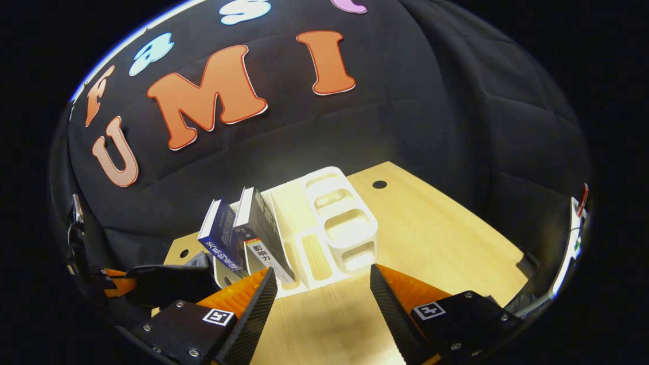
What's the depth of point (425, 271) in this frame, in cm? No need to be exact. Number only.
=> 31
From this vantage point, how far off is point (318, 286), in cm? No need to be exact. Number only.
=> 35
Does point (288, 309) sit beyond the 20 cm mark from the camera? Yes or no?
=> yes
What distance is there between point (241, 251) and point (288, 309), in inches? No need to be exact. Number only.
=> 7
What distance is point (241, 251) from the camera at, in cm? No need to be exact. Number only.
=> 34
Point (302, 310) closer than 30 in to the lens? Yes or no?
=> yes
